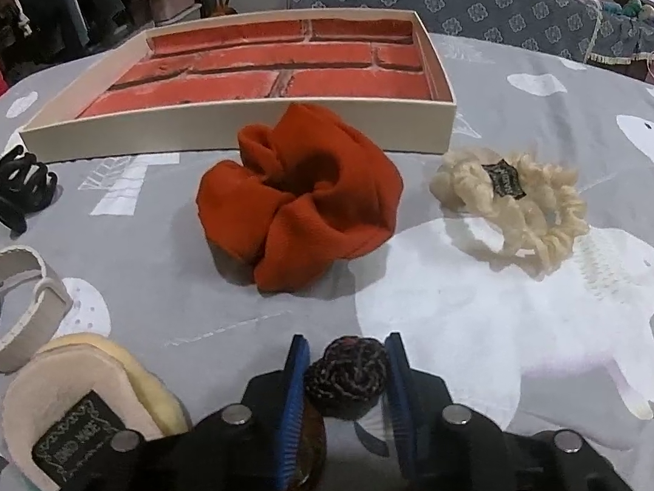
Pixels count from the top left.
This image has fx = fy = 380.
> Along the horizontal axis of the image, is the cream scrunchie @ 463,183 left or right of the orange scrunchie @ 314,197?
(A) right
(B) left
(A) right
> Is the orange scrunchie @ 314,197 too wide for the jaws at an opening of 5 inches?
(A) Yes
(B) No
(B) No
